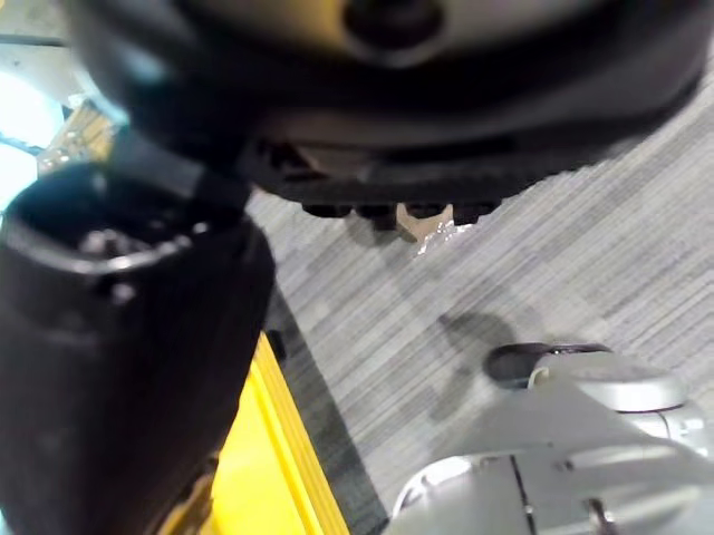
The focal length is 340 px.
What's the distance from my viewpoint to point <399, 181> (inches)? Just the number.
2
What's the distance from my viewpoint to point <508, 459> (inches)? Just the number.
6
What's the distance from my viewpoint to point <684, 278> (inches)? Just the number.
19
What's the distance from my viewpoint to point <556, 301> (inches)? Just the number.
22
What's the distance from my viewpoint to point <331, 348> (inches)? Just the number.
28
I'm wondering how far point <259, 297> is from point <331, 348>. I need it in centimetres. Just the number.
66
